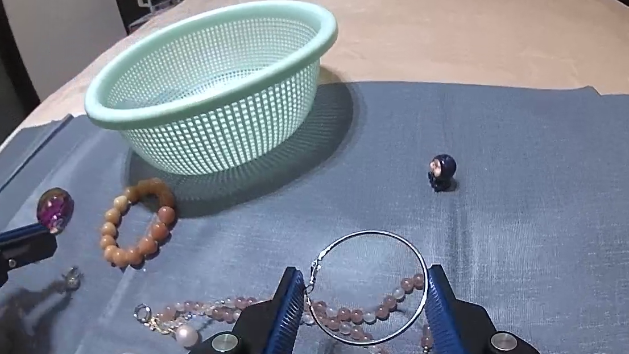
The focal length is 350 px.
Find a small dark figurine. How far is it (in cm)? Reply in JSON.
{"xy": [443, 166], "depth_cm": 19.2}
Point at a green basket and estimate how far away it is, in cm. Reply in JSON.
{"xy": [177, 114], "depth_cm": 16.5}
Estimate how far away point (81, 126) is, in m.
0.36
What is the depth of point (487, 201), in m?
0.19
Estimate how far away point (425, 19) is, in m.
0.43
